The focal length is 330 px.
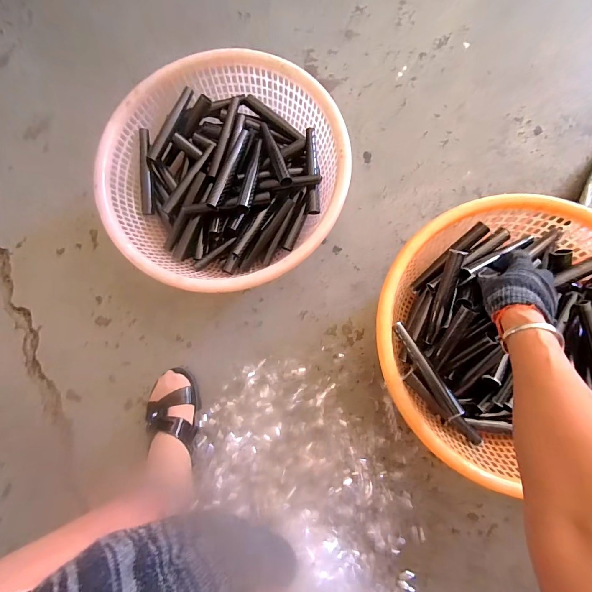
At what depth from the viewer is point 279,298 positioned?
1.988 feet

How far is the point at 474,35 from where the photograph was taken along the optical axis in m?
0.671

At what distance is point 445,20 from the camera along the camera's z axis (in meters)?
0.678

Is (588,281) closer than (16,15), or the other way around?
(588,281)

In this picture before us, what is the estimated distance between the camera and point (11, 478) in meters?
0.584

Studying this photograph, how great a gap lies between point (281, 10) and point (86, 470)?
0.992 metres

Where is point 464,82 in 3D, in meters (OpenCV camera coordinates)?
(0.335, -0.424, 0.655)

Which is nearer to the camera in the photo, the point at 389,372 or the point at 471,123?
the point at 389,372

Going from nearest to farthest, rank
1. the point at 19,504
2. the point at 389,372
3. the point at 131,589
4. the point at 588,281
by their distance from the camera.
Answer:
1. the point at 131,589
2. the point at 389,372
3. the point at 588,281
4. the point at 19,504

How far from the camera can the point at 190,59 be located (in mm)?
551

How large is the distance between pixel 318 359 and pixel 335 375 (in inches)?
1.65

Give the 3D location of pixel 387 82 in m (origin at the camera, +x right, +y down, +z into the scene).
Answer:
(0.185, -0.429, 0.662)

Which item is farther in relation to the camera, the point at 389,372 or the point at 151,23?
the point at 151,23

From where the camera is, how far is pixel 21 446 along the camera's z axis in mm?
598

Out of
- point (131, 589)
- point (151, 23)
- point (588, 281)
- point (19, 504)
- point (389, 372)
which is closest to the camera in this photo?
point (131, 589)

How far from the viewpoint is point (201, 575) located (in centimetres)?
11.6

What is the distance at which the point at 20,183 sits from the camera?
0.680m

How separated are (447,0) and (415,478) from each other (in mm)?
934

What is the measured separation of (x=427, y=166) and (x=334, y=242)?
235mm

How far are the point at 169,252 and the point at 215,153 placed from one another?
0.639 ft

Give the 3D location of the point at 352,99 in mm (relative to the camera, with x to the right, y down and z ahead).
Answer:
(113, -396, 661)

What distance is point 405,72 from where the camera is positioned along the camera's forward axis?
664mm

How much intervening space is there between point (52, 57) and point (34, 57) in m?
0.042
